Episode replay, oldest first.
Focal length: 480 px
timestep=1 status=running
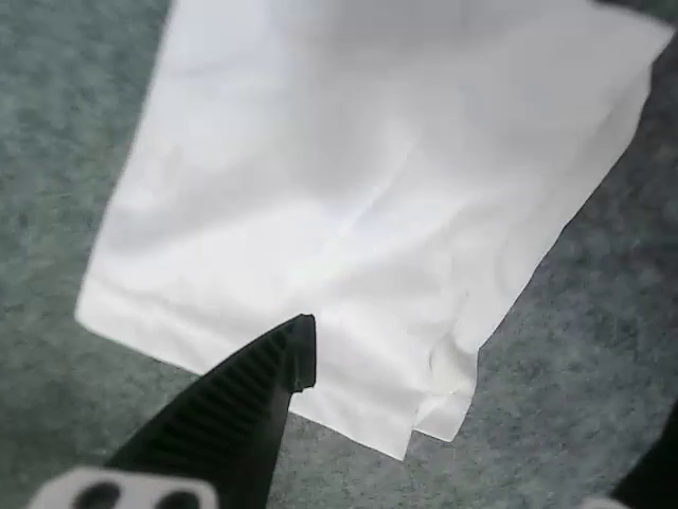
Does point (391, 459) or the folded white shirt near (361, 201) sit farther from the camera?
point (391, 459)

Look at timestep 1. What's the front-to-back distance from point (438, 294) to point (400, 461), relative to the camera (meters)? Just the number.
0.030

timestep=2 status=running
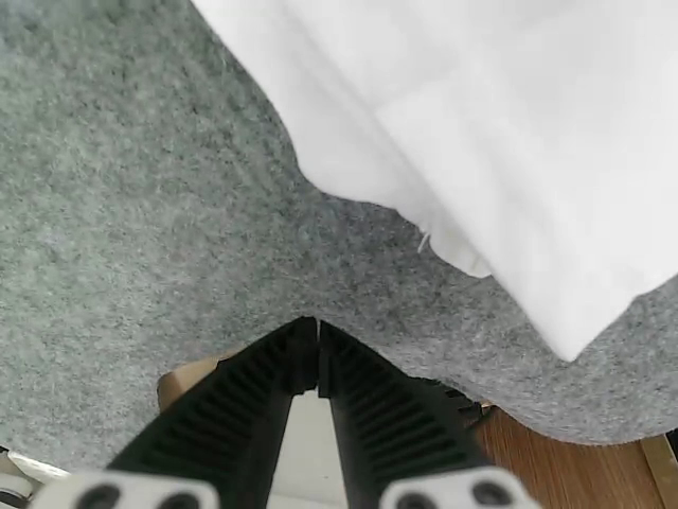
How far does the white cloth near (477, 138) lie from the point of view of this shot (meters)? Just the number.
0.086

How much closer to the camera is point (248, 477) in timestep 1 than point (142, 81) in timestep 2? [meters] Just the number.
0.068

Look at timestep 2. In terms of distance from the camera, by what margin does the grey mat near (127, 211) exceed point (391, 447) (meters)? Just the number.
0.096

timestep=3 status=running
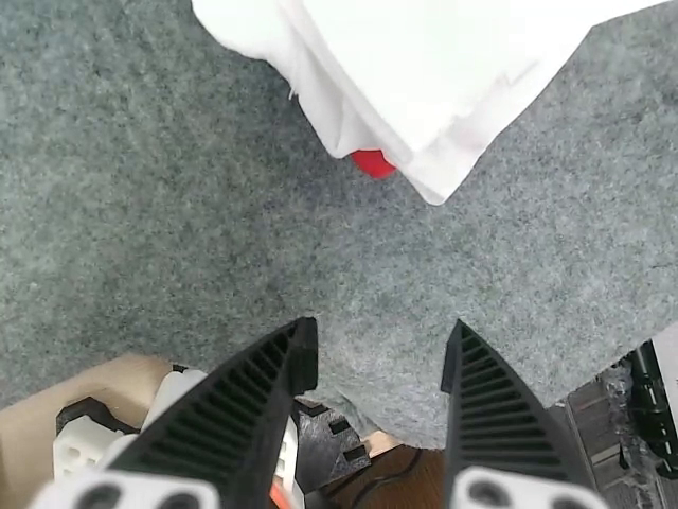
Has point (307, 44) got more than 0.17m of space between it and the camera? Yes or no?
no

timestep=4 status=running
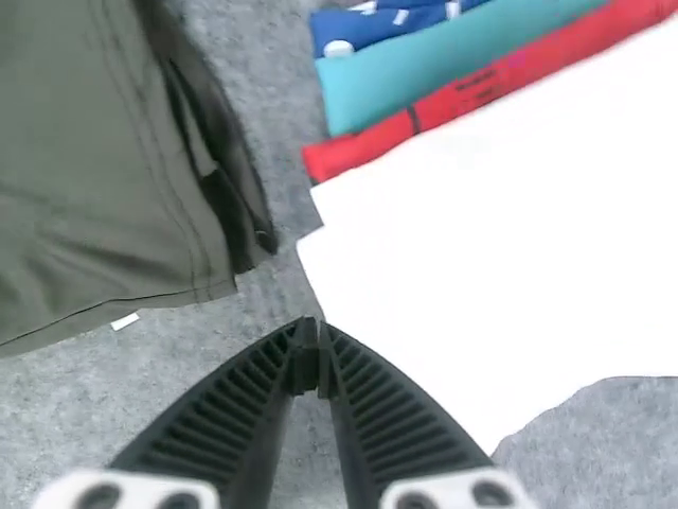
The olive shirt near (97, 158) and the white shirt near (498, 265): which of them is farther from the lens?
olive shirt

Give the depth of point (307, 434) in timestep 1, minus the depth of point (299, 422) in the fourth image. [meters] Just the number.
-0.038

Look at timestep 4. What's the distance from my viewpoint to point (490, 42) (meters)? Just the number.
0.196

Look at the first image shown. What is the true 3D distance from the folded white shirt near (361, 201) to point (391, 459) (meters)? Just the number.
0.123

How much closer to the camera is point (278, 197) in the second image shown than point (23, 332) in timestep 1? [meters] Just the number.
0.056

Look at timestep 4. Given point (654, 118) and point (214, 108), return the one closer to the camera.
point (654, 118)

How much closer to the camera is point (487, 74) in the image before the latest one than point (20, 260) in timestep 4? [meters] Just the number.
0.111

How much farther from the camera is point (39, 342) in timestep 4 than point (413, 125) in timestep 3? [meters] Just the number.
0.128

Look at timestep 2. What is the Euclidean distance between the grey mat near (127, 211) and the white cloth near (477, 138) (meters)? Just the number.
0.146

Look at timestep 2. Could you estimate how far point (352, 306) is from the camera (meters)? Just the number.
0.197

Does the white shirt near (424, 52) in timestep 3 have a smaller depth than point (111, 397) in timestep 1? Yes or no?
yes

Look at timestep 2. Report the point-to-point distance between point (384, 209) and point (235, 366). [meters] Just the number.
0.083

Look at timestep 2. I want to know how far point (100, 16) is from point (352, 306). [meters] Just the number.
0.130

